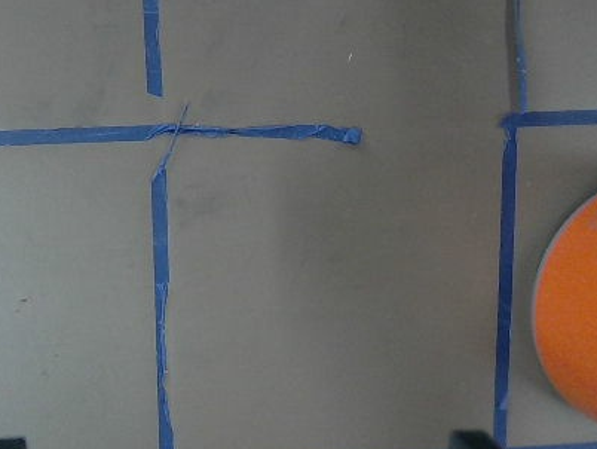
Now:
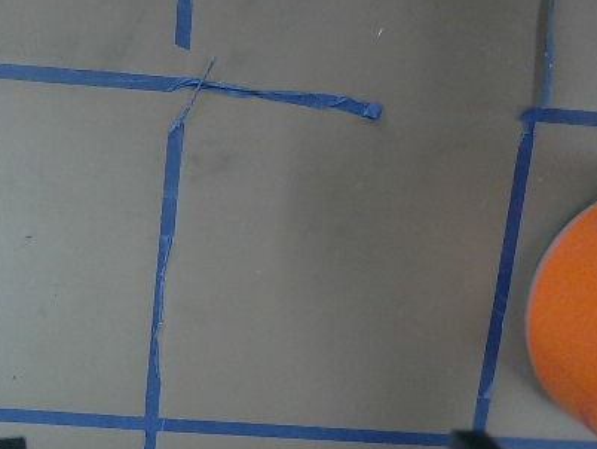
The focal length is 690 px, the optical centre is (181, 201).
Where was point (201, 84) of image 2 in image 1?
[178, 128]
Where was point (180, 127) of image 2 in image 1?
[162, 173]
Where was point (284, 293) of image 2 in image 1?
[286, 327]
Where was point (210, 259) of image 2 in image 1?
[207, 301]
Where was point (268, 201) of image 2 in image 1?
[258, 237]
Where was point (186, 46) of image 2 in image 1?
[159, 94]
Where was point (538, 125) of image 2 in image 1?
[519, 130]
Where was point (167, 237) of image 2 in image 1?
[161, 284]
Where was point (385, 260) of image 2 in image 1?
[383, 283]
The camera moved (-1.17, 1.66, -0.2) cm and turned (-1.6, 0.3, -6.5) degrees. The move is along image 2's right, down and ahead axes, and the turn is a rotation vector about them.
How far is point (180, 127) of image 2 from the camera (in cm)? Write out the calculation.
In image 1: (162, 173)
Lens distortion: small
Corrected for the turn = (162, 173) rotated by (1.6, -0.3, 6.5) degrees = (163, 152)
Parallax in y = 152 − 127 = 25 px
Pixels from centre = 152 − 201 = -49 px
Depth = (focal length × move down − pixels from centre × move ahead) / parallax = (690 × 1.66 − (-49) × (-0.2)) / 25 = (1145.4 − 9.8) / 25 = 1135.6 / 25 = 45.4 cm
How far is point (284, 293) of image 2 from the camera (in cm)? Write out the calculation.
In image 1: (286, 327)
Lens distortion: small
Corrected for the turn = (286, 327) rotated by (1.6, -0.3, 6.5) degrees = (268, 318)
Parallax in y = 318 − 293 = 25 px
Pixels from centre = 318 − 201 = 117 px
Depth = (focal length × move down − pixels from centre × move ahead) / parallax = (690 × 1.66 − 117 × (-0.2)) / 25 = (1145.4 − (-23.4)) / 25 = 1168.8 / 25 = 46.8 cm
